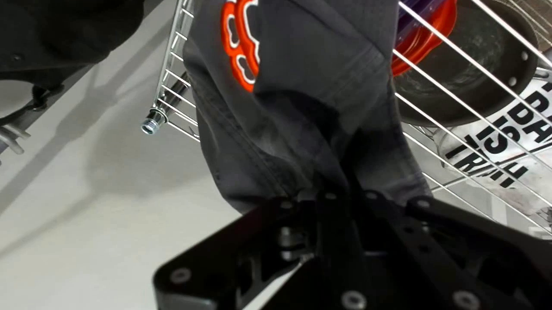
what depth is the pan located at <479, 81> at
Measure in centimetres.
approximately 55.0 centimetres
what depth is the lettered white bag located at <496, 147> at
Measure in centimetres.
approximately 57.1 centimetres
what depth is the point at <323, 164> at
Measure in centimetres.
approximately 14.8 centimetres
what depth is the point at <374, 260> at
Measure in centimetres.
approximately 9.4 centimetres
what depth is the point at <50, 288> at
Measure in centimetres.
approximately 57.1 centimetres
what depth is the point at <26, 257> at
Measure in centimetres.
approximately 58.0 centimetres
